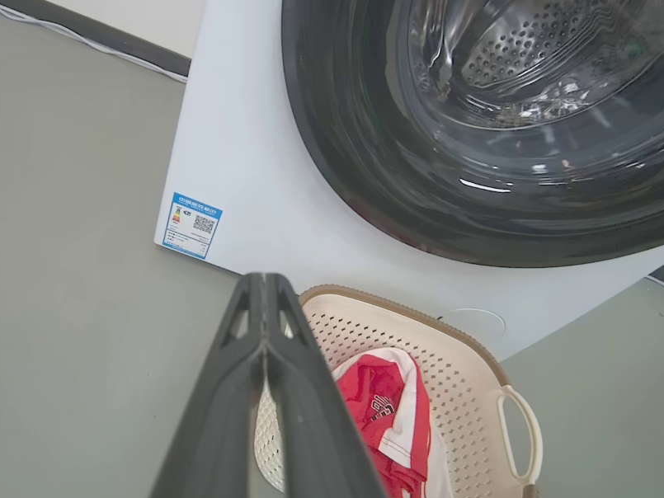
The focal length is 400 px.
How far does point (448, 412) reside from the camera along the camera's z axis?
0.624 meters

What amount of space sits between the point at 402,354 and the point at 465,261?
0.160m

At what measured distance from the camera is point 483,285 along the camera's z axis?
2.001ft

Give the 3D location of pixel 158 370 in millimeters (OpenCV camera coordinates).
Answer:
(-228, 161, 503)

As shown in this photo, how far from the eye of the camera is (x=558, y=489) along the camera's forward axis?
2.240ft

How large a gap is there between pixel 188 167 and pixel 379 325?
332 mm

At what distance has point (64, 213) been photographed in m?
0.583

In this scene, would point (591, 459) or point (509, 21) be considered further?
point (591, 459)

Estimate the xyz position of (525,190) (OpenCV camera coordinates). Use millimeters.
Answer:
(222, -69, 502)

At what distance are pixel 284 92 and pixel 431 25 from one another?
15.7 centimetres

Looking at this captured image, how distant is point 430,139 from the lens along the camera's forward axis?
475 mm

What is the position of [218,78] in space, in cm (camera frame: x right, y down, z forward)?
(-12.0, -18.1, 41.2)

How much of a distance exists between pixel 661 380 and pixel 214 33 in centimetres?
121.0

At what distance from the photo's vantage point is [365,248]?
1.894ft

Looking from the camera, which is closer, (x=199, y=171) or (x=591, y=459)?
(x=199, y=171)

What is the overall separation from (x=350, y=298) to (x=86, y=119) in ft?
2.069

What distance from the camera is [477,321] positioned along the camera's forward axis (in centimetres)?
66.3

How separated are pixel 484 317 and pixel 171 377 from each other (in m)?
0.471

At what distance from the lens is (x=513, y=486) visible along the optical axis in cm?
51.0

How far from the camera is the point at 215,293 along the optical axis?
0.620m

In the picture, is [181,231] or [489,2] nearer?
[489,2]
